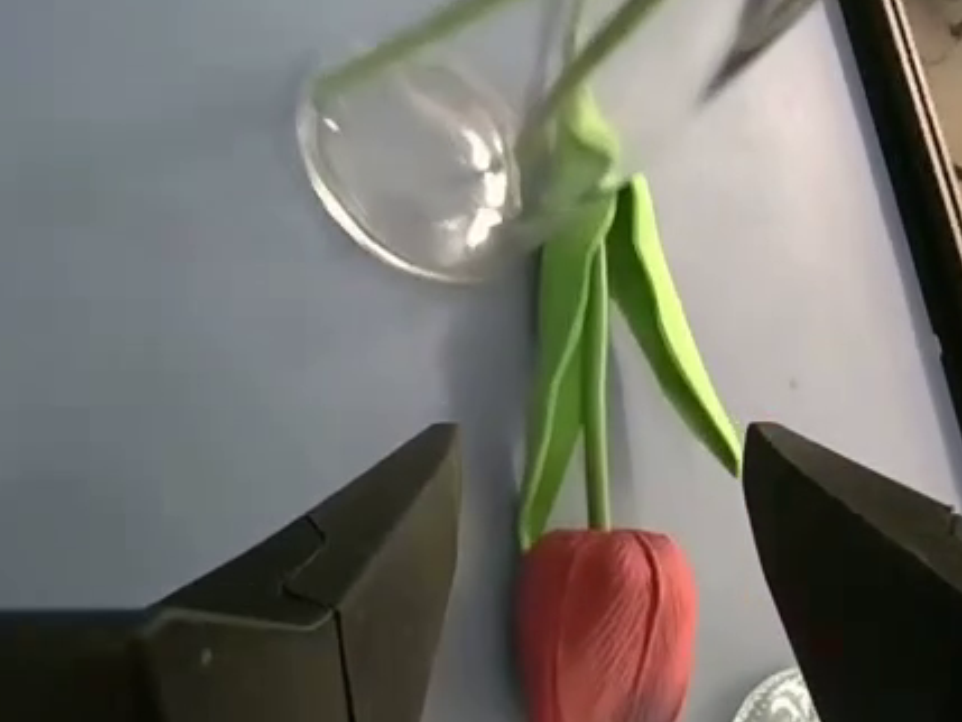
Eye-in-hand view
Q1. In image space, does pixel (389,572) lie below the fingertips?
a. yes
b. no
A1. a

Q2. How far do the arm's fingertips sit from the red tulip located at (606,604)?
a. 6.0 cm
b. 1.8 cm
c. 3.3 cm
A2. c

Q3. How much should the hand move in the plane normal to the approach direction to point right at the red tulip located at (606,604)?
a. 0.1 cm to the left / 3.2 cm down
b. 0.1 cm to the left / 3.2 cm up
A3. a

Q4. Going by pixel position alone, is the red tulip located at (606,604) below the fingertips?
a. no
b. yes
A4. b

